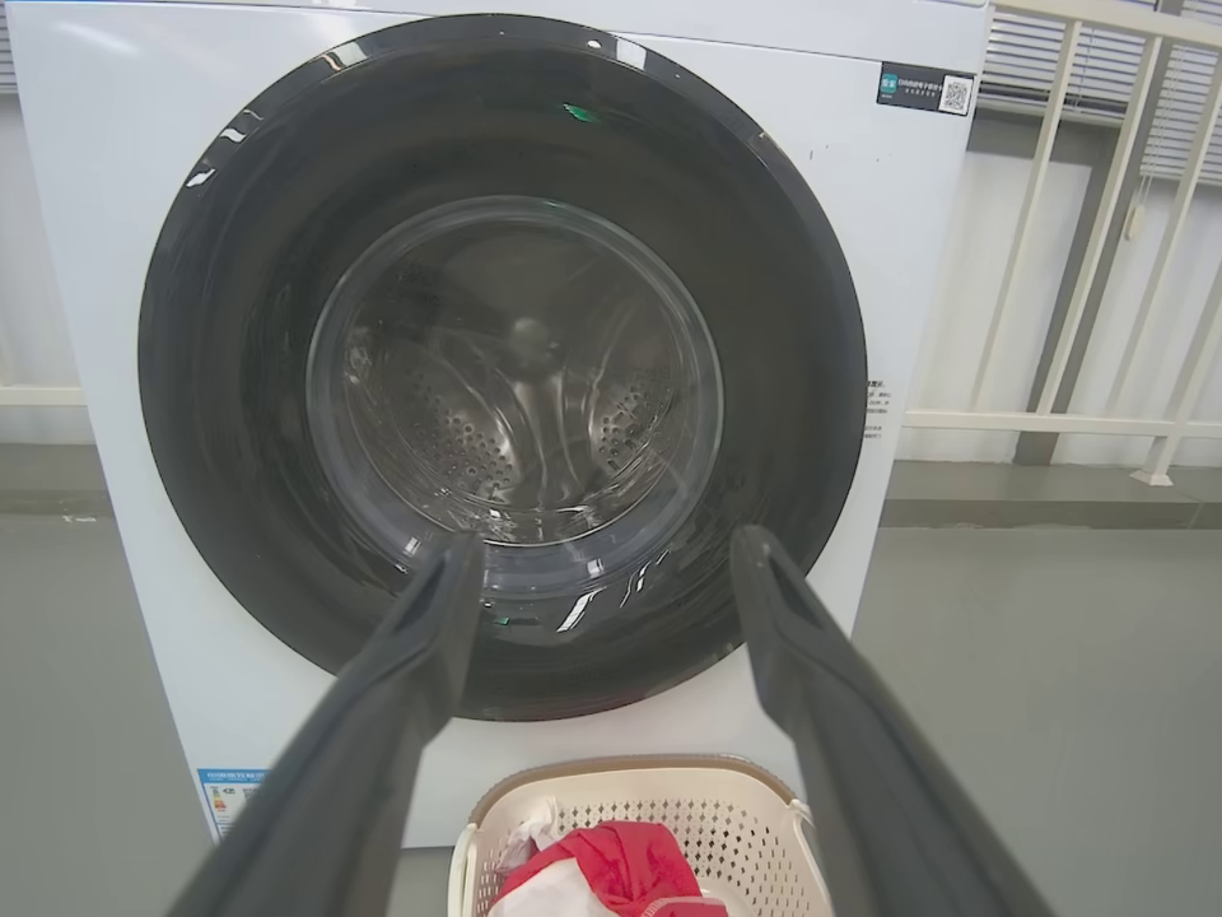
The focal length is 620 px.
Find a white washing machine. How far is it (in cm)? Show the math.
Position in the image: (495, 252)
Edge pixels: (93, 422), (898, 422)
Apparent size = 898 - 93 = 805 px
True size: about 59.6 cm
Depth = focal length * true size / apparent size = 620 * 59.6 / 805 = 45.9 cm
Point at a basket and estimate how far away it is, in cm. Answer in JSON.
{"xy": [733, 813], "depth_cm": 61.5}
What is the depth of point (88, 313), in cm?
40.9
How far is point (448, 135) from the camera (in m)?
0.381
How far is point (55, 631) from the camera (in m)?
0.801
